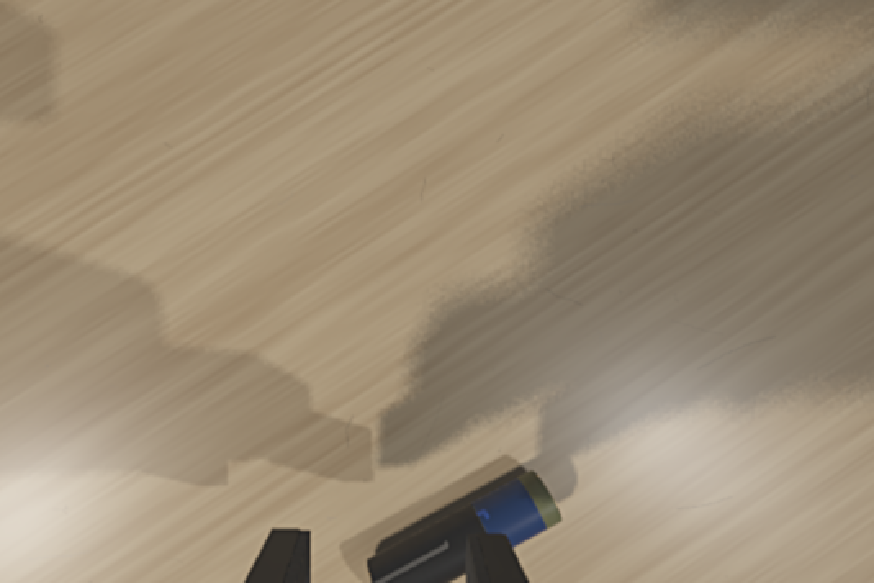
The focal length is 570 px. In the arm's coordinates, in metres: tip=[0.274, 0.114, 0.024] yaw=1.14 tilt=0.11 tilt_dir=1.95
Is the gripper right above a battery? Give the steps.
Battery: at (447, 536)
Going straight down, the gripper lands at: (377, 495)
Gap right in the picture ≈ 0.017 m
Gap up in the picture ≈ -0.005 m
Picture right, in the arm's axes = (cos(yaw), sin(yaw)) = (cos(1.14), sin(1.14)) = (0.418, 0.909)
Picture up, in the arm's axes = (-sin(yaw), cos(yaw)) = (-0.909, 0.418)
Move = gap right × picture right + gap up × picture up = 0.017 × (0.418, 0.909) + (-0.005) × (-0.909, 0.418) = (0.012, 0.013) m
New position = tip + move = (0.274, 0.114) + (0.012, 0.013) = (0.286, 0.127) m
Length of the move = √(0.012² + 0.013²) = 0.018 m
Lined up (within 0.02 m)? 0.018 < 0.02, so yes
